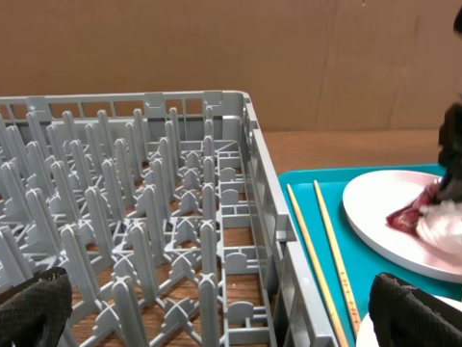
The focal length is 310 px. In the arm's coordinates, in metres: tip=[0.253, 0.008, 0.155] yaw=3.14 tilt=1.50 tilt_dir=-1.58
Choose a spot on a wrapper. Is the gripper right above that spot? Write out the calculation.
Wrapper: pixel (406, 217)
Going straight down, the gripper lands: below the image
Gap right in the image ≈ 0.210 m
Gap up in the image ≈ 0.215 m
Image right, in the arm's axes = (cos(yaw), sin(yaw)) = (cos(3.14), sin(3.14)) = (-1.000, 0.002)
Image up, in the arm's axes = (-sin(yaw), cos(yaw)) = (-0.002, -1.000)
Move = gap right * image right + gap up * image up = 0.210 * (-1.000, 0.002) + 0.215 * (-0.002, -1.000) = (-0.210, -0.215) m
Target = tip + move = (0.253, 0.008) + (-0.210, -0.215) = (0.043, -0.207) m
Distance to move = sqrt((-0.210)^2 + (-0.215)^2) = 0.301 m
Lined up (within 0.02 m)? 0.301 >= 0.02, so no
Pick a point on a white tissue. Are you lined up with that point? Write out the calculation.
White tissue: pixel (451, 226)
Going straight down, the gripper lands: below the image
Gap right in the image ≈ 0.233 m
Gap up in the image ≈ 0.179 m
Image right, in the arm's axes = (cos(yaw), sin(yaw)) = (cos(3.14), sin(3.14)) = (-1.000, 0.002)
Image up, in the arm's axes = (-sin(yaw), cos(yaw)) = (-0.002, -1.000)
Move = gap right * image right + gap up * image up = 0.233 * (-1.000, 0.002) + 0.179 * (-0.002, -1.000) = (-0.233, -0.179) m
Target = tip + move = (0.253, 0.008) + (-0.233, -0.179) = (0.020, -0.171) m
Distance to move = sqrt((-0.233)^2 + (-0.179)^2) = 0.294 m
Lined up (within 0.02 m)? 0.294 >= 0.02, so no
